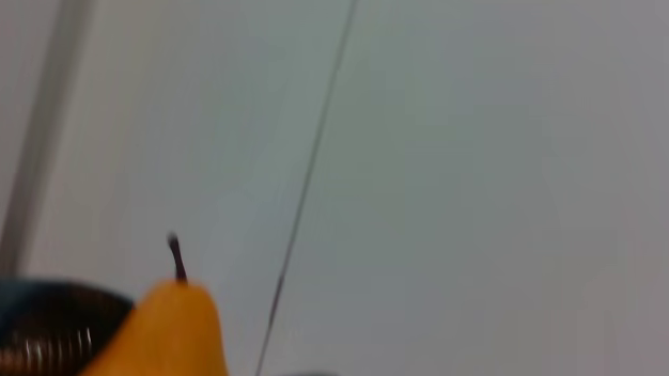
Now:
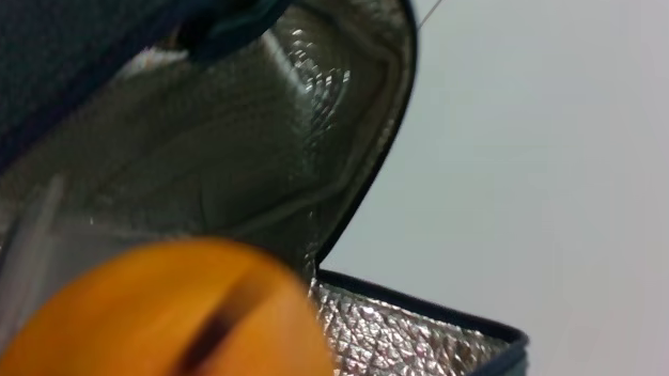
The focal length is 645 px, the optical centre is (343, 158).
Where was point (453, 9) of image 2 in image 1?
[363, 31]
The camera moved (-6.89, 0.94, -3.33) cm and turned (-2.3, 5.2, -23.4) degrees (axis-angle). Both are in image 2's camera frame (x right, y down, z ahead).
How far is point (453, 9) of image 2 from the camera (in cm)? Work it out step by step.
In image 1: (363, 31)
Lens distortion: small
Corrected for the turn = (363, 31) rotated by (2.3, -5.2, 23.4) degrees = (360, 12)
Shift in x = 360 - 453 = -93 px
Pixels from centre = 360 - 343 = 17 px
Depth = (focal length * move right - pixels from centre * move ahead) / shift = (645 * (-6.89) - 17 * (-3.33)) / (-93) = (-4444.05 - (-56.61)) / (-93) = -4387.44 / (-93) = 47.2 cm
